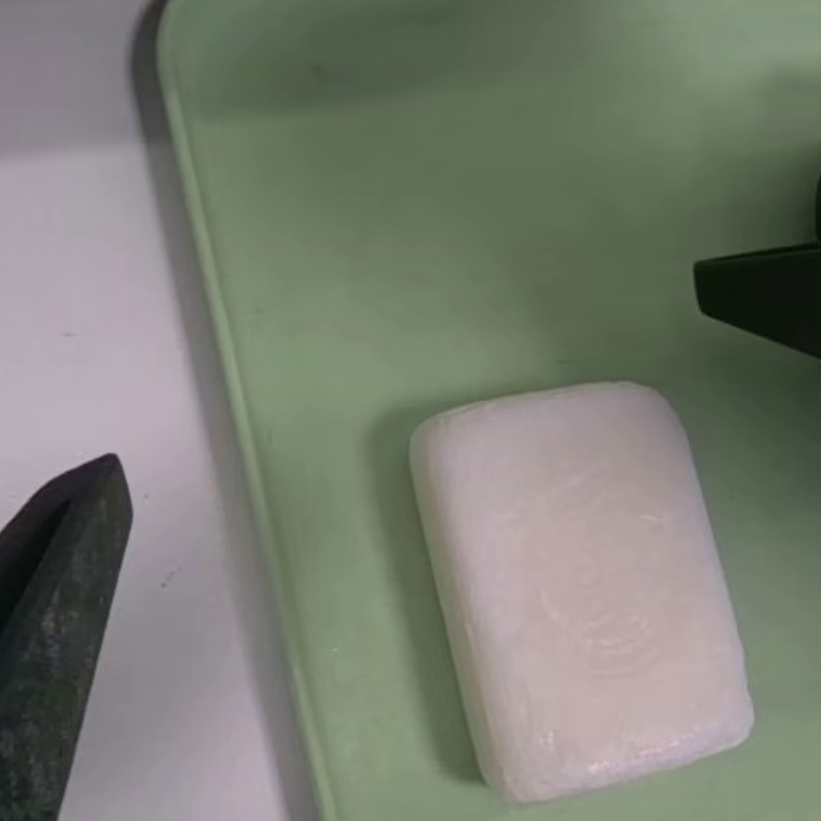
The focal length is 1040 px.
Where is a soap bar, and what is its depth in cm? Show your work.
Location: (593, 631)
Edges: (532, 393), (629, 780)
Span in the image = √((629 - 532)² + (780 - 393)²) = 399 px
Actual span ≈ 8.5 cm
Distance from the camera = focal length · actual span / span in the image = 1040 · 8.5 / 399 = 22.2 cm
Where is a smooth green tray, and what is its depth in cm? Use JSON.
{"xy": [514, 119], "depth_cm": 27.0}
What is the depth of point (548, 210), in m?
0.267
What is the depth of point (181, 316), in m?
0.246
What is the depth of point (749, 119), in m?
0.284
